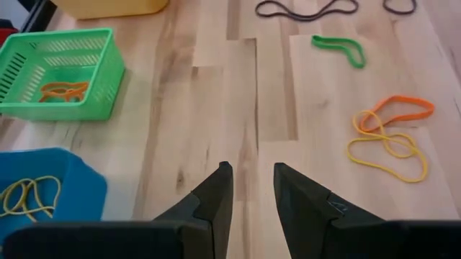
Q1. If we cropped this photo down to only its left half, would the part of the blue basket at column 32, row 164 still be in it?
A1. yes

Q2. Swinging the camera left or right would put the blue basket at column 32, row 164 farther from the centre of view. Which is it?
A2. right

